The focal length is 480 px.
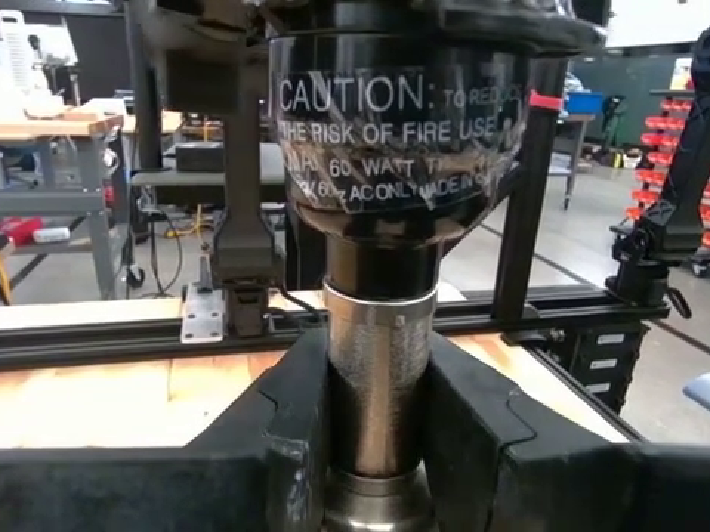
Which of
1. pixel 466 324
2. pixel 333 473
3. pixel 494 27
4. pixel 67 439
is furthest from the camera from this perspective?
pixel 466 324

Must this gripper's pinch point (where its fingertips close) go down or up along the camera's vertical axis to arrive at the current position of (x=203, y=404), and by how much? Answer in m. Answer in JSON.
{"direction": "down", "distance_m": 0.113}

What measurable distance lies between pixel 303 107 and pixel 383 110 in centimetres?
1.2

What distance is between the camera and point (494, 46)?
6.7cm

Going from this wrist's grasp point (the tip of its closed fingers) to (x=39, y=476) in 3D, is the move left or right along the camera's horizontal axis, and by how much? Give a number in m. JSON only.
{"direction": "left", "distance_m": 0.028}

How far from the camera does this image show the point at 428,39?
64 millimetres

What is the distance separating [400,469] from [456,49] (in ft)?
0.232

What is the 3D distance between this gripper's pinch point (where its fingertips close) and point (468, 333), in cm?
49.7

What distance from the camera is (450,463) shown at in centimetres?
8.2

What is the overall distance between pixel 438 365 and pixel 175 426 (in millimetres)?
400

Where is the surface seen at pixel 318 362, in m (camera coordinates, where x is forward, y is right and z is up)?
(0.085, -0.007, -0.017)

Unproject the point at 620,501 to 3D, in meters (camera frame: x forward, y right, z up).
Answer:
(0.043, 0.024, -0.021)

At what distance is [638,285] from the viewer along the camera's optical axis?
68.0 centimetres

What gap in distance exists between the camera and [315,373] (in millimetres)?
81

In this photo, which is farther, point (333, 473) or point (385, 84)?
point (333, 473)

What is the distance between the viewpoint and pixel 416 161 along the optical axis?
69mm

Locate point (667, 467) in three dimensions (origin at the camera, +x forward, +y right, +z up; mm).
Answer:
(38, 25, -16)

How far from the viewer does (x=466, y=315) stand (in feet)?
1.988

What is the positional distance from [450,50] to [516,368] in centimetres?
50.7

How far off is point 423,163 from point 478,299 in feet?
1.922

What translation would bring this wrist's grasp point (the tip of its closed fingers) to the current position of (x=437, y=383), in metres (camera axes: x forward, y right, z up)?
(-0.025, 0.009, -0.001)

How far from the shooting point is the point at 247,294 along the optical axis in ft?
1.694

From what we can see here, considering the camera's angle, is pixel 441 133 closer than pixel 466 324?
Yes

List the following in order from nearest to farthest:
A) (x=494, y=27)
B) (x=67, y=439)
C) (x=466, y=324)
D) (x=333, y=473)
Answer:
(x=494, y=27) → (x=333, y=473) → (x=67, y=439) → (x=466, y=324)

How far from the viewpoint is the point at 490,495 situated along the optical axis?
0.223ft

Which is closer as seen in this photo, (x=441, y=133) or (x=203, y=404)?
(x=441, y=133)
